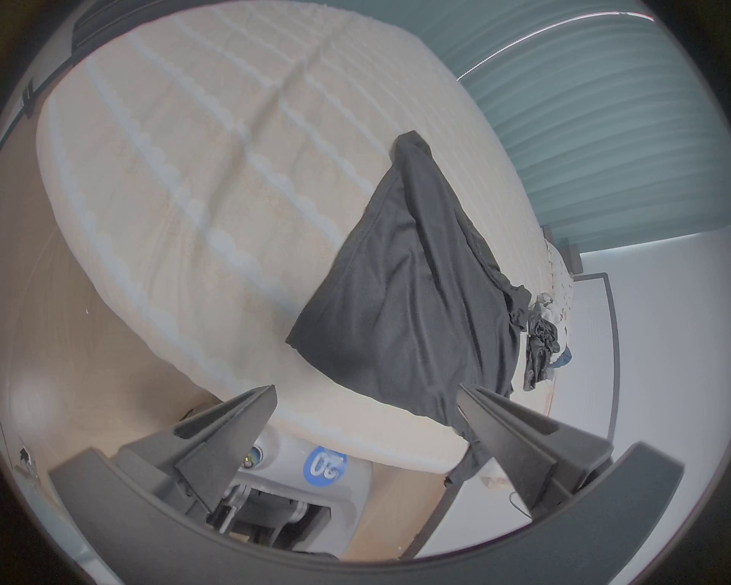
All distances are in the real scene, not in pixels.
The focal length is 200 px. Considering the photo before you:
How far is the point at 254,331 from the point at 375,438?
0.169m

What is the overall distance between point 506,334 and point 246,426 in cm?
48.5

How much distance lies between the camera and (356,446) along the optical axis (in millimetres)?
179

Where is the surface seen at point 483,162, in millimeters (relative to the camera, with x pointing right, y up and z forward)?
(362, 394, 477)

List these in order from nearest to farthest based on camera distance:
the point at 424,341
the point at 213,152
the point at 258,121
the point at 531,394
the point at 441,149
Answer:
the point at 213,152
the point at 258,121
the point at 424,341
the point at 441,149
the point at 531,394

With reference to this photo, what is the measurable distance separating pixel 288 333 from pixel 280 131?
19.7 centimetres

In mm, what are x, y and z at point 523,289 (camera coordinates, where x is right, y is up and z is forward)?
(407, 7, 421)

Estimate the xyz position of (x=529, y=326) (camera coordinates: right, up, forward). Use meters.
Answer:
(0.554, -0.116, 0.537)

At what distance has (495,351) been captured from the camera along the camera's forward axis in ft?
1.157

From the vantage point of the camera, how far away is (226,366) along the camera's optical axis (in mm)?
123

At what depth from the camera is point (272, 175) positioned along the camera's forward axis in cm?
15.1

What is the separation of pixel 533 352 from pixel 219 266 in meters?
0.797

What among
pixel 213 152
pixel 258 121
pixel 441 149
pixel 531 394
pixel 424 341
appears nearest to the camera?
pixel 213 152

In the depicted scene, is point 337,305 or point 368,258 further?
point 368,258

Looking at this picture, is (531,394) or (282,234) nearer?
(282,234)

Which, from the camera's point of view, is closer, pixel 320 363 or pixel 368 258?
pixel 320 363

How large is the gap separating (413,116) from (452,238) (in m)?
0.252

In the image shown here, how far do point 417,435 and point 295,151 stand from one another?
35.5 centimetres

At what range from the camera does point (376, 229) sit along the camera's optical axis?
20.3 centimetres

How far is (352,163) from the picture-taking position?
20.2 centimetres

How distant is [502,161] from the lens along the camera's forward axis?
0.680 meters

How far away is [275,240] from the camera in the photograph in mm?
151

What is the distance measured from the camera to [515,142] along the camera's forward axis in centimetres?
95.5
